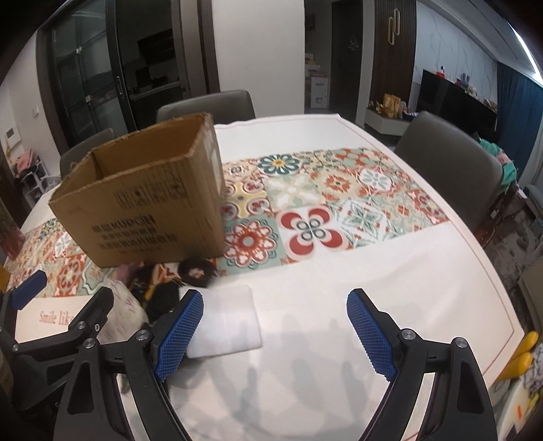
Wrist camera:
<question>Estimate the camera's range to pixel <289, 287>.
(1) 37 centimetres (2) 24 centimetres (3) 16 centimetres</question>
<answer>2</answer>
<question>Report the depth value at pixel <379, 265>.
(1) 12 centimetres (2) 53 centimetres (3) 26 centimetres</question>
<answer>3</answer>
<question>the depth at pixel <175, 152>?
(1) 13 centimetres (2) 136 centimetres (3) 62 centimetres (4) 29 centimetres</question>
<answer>4</answer>
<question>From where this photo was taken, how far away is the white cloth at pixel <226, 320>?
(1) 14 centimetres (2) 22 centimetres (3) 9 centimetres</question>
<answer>2</answer>
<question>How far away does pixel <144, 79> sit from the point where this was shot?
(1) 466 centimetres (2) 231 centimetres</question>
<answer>2</answer>
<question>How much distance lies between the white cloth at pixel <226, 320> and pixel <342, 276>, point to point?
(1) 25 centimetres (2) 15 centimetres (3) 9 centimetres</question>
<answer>2</answer>
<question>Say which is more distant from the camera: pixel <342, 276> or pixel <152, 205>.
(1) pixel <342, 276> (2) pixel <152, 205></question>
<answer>1</answer>
